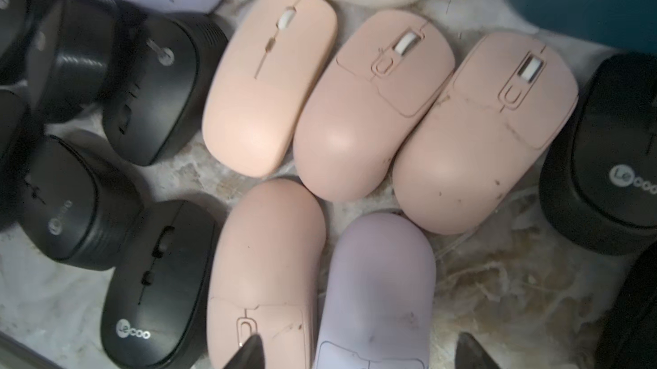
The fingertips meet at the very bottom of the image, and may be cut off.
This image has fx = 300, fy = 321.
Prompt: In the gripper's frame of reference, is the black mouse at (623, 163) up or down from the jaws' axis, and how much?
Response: 3.3 centimetres up

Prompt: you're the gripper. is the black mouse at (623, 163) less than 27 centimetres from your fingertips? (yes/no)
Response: yes

